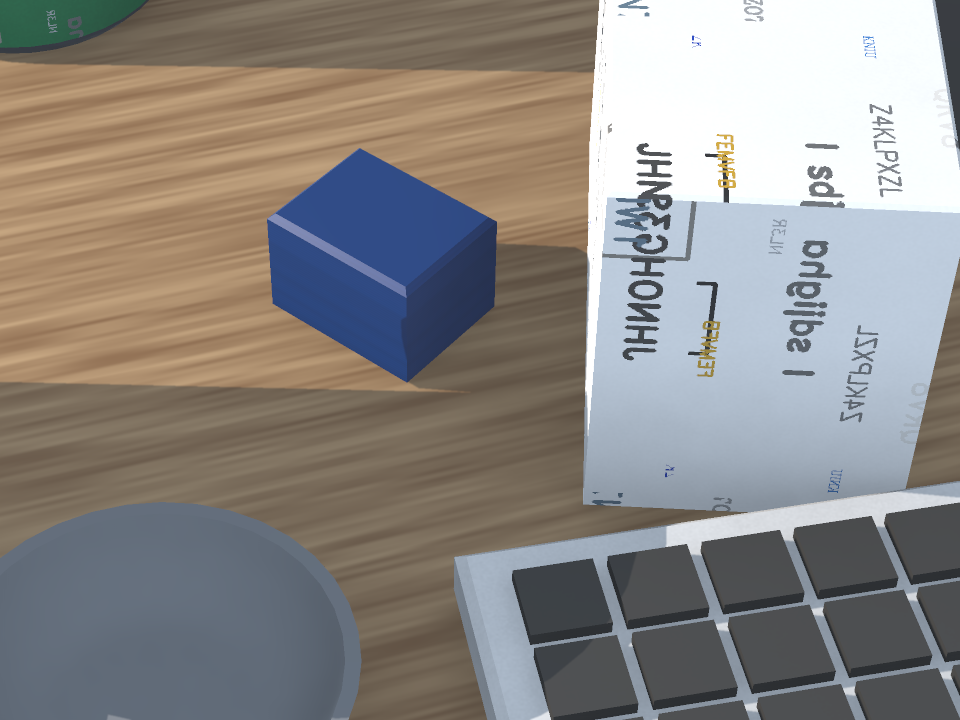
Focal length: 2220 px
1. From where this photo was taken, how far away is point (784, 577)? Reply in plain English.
The picture puts point (784, 577) at a depth of 429mm.
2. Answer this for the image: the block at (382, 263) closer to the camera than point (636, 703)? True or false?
false
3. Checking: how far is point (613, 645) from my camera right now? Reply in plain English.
Seen from the camera, point (613, 645) lies at a depth of 417mm.
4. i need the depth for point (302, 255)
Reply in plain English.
The camera sees point (302, 255) at a depth of 483mm.
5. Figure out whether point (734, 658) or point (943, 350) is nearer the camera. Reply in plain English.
Between point (943, 350) and point (734, 658), the lens is nearest to point (734, 658).
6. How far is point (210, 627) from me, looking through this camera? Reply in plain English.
Point (210, 627) has a depth from the camera of 433mm.
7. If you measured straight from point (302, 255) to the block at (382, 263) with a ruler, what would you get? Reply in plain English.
Between point (302, 255) and the block at (382, 263), the distance is 21mm.
